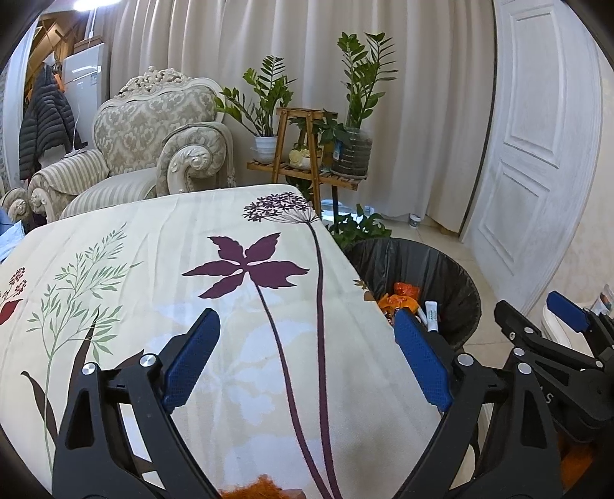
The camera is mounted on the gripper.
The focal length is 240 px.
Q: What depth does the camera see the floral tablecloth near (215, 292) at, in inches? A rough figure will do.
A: Approx. 9 inches.
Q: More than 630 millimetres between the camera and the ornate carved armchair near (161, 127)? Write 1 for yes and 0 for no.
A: 1
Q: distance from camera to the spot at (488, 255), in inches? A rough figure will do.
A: Approx. 48 inches.
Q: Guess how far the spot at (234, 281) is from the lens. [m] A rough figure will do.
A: Approx. 0.24 metres.
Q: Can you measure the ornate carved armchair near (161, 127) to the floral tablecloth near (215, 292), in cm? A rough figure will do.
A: Approx. 154 centimetres.
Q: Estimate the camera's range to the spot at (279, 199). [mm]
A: Approx. 409 millimetres.
